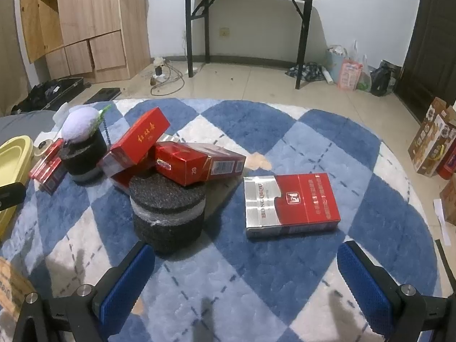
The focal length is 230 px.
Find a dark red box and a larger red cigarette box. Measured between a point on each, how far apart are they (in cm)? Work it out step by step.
Dark red box: at (187, 164), depth: about 20.0 cm
Larger red cigarette box: at (279, 203), depth: about 23.5 cm
Gap in the image plane: about 9.7 cm
Depth gap = 23.5 - 20.0 = 3.5 cm
Total distance = sqrt(gap in the image plane^2 + depth gap^2) = sqrt(9.7^2 + 3.5^2) = 10.3 cm
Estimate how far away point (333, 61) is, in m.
1.769
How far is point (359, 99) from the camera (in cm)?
169.6
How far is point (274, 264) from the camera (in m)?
0.221
